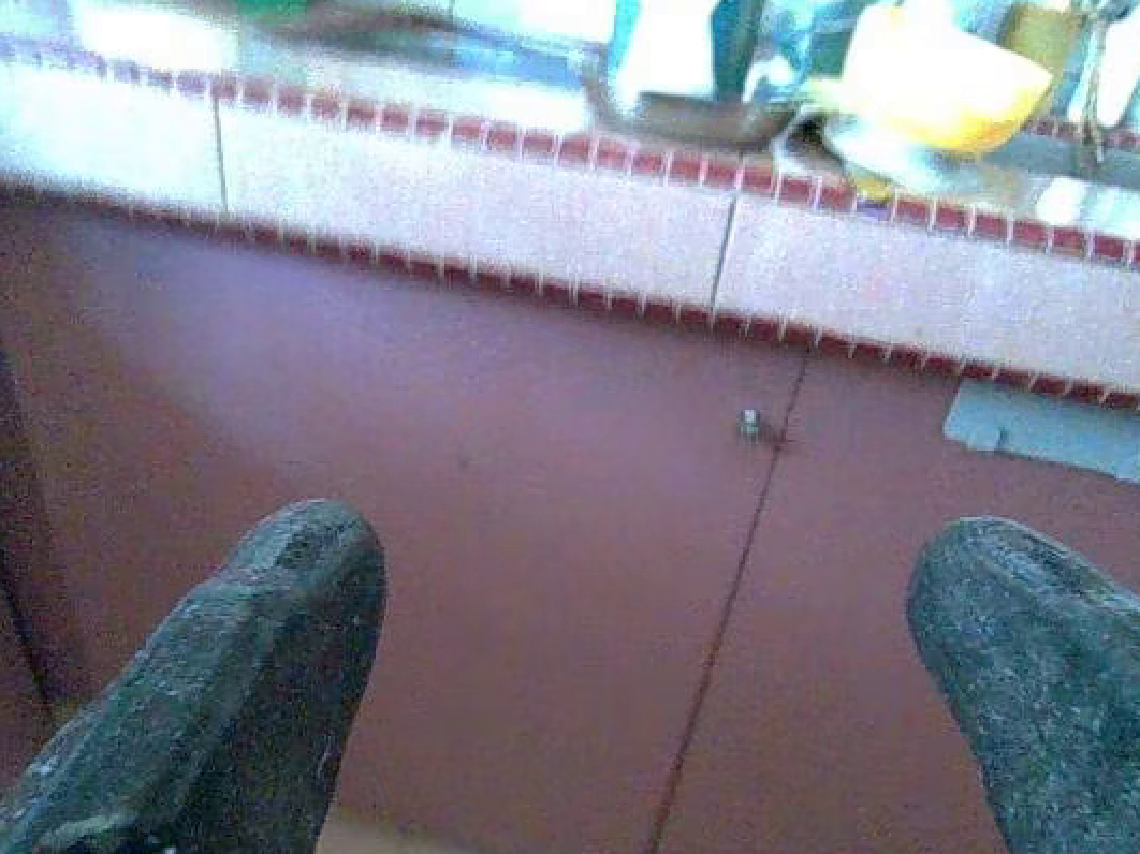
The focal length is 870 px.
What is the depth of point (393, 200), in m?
0.475
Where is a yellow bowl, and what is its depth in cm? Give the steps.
Location: (952, 89)
Edge pixels: (851, 46), (1022, 122)
Size in pixels = √((1022 - 851)² + (122 - 46)²) = 187 px
True size ≈ 10.0 cm
Distance = focal length · true size / size in pixels = 870 · 10.0 / 187 = 46.5 cm
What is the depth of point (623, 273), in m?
0.473
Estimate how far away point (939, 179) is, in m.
0.465
